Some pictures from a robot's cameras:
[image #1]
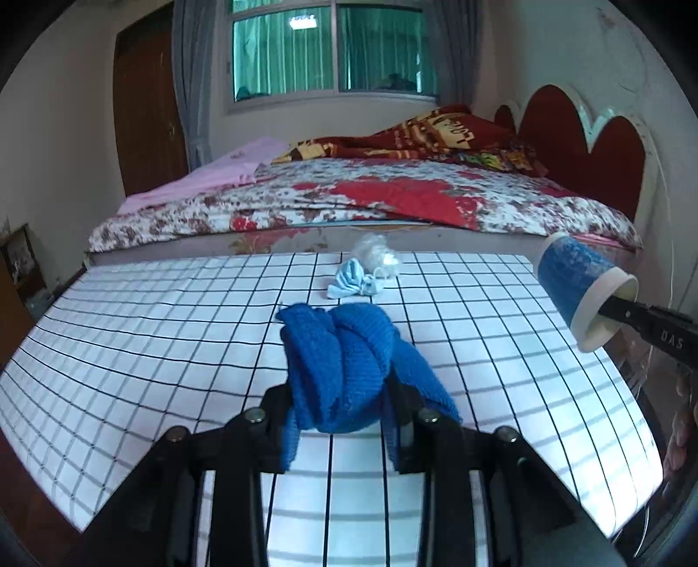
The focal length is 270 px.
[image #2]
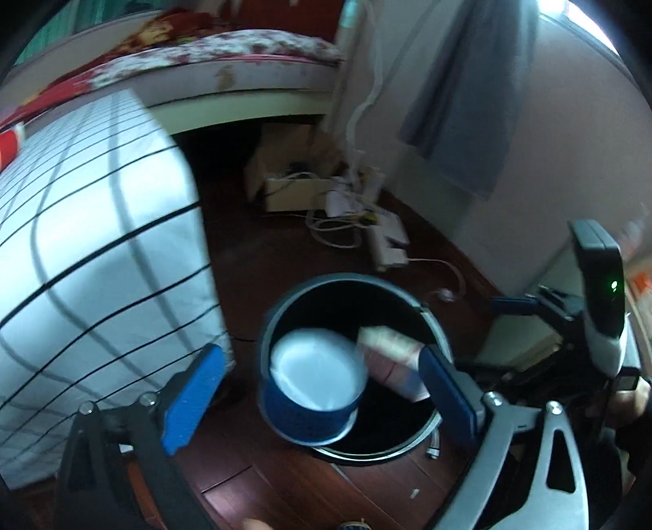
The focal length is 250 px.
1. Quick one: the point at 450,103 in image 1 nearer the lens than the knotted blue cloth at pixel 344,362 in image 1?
No
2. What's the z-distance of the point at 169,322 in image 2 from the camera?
Looks like 13.3 cm.
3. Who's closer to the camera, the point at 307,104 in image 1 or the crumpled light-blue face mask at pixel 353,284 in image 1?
The crumpled light-blue face mask at pixel 353,284 in image 1, it seems.
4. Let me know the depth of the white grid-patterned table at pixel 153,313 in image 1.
Depth: 36.3 cm.
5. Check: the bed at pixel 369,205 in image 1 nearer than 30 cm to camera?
No
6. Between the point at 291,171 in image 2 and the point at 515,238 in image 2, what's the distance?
Looks like 79.5 cm.
